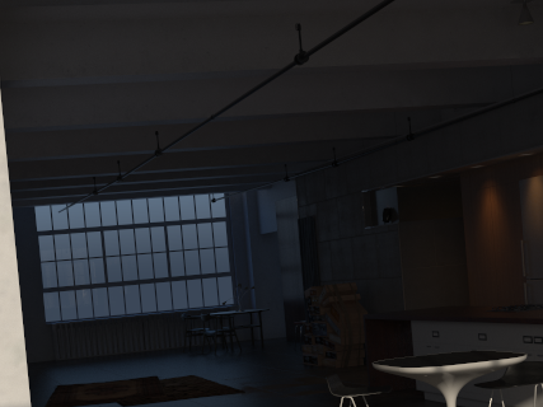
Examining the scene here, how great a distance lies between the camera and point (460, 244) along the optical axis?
1711 cm

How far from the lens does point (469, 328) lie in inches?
448

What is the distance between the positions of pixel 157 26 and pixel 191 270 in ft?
54.9

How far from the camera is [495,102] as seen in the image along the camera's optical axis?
14756 millimetres

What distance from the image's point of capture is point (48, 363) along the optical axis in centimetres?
2470

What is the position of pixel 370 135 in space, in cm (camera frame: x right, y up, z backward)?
(148, 101, -1731)

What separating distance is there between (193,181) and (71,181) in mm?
3425

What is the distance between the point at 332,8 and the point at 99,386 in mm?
8721

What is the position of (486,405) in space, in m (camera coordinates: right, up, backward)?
(2.15, -2.02, -11.26)

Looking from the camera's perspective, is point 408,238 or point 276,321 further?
point 276,321

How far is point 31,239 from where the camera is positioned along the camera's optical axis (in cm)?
2568

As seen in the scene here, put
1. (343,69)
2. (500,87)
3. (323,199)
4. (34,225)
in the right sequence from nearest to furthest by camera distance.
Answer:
(343,69), (500,87), (323,199), (34,225)

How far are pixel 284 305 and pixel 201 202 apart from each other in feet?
11.4

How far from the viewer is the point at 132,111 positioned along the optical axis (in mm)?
13288

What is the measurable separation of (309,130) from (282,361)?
4585 mm

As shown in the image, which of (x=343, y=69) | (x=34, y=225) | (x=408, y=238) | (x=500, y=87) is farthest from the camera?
(x=34, y=225)

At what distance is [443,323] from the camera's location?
1195 cm

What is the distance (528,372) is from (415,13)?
4759 millimetres

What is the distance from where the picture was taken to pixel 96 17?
10.2 m

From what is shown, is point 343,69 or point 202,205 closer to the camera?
point 343,69

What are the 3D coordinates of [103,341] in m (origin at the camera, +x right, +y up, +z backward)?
(-3.88, -3.18, -25.75)

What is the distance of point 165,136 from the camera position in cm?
1635

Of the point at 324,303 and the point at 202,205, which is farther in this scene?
the point at 202,205
